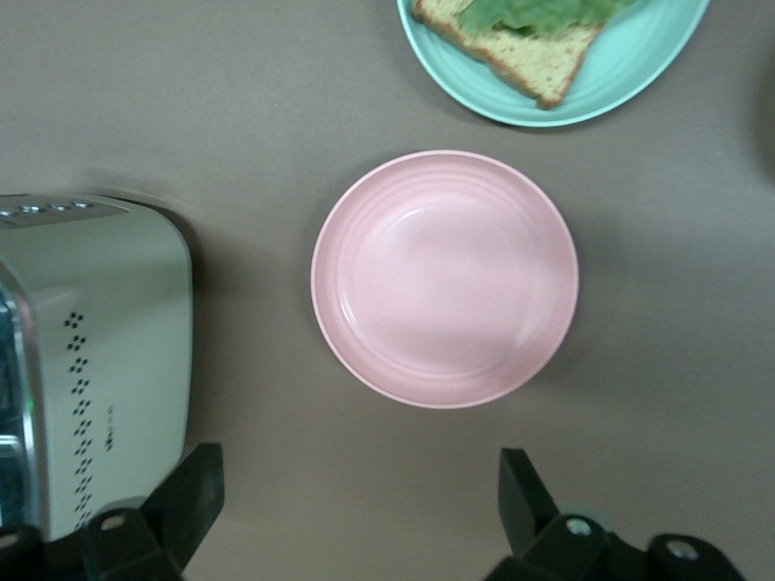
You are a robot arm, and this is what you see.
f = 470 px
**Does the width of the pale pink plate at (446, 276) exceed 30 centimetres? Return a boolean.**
False

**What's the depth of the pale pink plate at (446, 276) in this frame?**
37 centimetres

